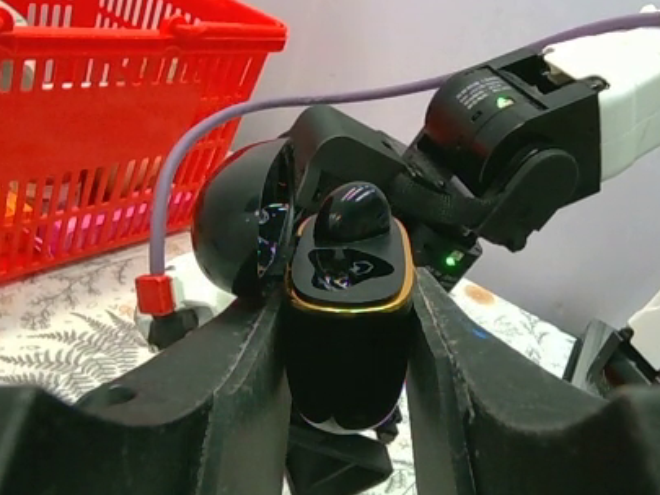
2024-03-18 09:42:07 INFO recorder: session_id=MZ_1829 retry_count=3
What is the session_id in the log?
MZ_1829
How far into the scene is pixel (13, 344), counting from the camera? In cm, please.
50.1
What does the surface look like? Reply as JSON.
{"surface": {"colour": "pale", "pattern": "fern-like leaves"}}
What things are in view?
A glossy black object with a gold-coloured rim, black gripper fingers, robot arm parts, a purple-grey cable and a red plastic basket.
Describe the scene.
Two black gripper fingers hold a glossy black object with a gold-coloured rim. Behind it are black robot arm parts with small green lights and a purple-grey cable. A red plastic basket stands at the upper left, on a pale surface with a fern-like pattern.
